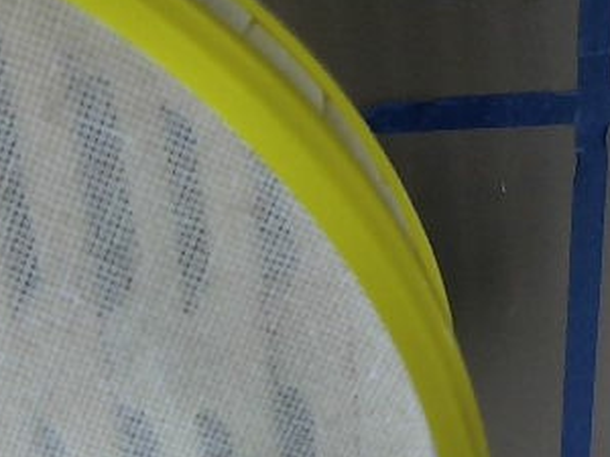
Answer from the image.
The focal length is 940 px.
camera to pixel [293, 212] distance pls 5.8 in
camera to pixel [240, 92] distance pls 4.4 in
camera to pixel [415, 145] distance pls 10.3 in
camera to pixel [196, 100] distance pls 5.6 in
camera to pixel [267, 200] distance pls 5.8 in
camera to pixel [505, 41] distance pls 9.8 in
